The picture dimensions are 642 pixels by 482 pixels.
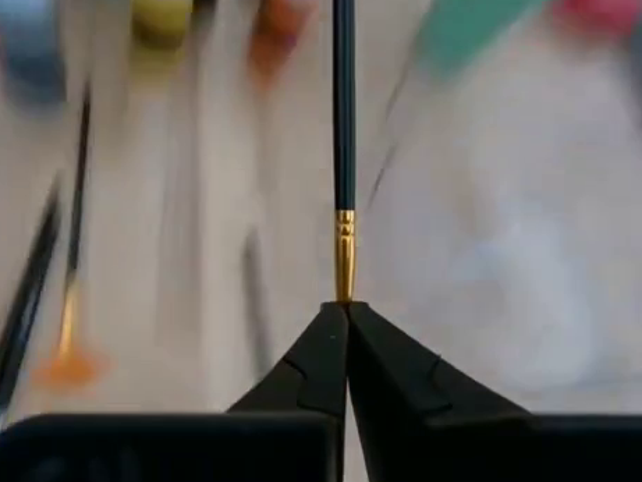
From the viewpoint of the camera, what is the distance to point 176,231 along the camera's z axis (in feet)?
0.895

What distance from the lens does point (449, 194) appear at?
0.396m

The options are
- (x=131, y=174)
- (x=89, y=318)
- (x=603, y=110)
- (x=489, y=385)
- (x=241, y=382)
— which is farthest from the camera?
(x=603, y=110)

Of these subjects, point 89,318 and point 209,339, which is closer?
point 89,318

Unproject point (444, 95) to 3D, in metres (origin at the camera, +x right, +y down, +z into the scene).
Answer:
(0.123, -0.145, 0.457)

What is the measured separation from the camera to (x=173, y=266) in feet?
0.862

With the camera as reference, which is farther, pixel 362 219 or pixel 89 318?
pixel 362 219

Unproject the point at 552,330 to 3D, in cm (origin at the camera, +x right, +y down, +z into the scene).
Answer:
(19.0, 7.4, 38.1)

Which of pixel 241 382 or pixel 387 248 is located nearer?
pixel 241 382

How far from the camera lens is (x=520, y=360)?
0.352m

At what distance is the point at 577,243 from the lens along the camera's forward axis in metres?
0.447

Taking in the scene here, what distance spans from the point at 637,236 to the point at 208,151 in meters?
0.461

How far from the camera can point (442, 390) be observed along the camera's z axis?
6.4cm

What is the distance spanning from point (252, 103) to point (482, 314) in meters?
0.239

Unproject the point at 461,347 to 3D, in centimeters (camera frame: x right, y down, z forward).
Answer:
(10.1, 7.7, 33.2)

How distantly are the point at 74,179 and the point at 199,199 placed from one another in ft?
0.243

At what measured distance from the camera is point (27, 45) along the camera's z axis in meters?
0.205

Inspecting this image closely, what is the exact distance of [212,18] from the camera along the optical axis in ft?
1.192

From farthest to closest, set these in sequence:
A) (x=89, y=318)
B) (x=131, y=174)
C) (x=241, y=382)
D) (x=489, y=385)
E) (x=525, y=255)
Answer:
(x=525, y=255) → (x=489, y=385) → (x=131, y=174) → (x=241, y=382) → (x=89, y=318)

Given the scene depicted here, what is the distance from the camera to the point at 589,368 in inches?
15.06

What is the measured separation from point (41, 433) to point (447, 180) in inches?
15.68

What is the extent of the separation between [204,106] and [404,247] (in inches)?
7.12

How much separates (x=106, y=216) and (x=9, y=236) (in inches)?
1.97
